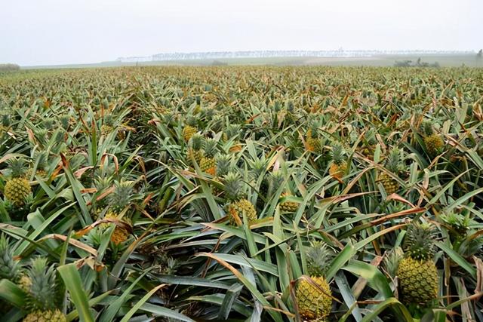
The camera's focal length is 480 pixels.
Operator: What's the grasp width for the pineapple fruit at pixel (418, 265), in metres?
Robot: 0.12 meters
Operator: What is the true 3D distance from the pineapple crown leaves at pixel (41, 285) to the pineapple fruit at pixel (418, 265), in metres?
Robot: 1.16 meters
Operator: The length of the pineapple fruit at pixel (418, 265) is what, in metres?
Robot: 0.26 meters
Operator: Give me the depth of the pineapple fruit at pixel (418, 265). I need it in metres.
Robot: 1.57 meters
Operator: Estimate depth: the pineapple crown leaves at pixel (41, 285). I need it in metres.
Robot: 1.30 meters
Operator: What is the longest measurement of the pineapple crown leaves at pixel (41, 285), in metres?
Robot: 0.14 meters
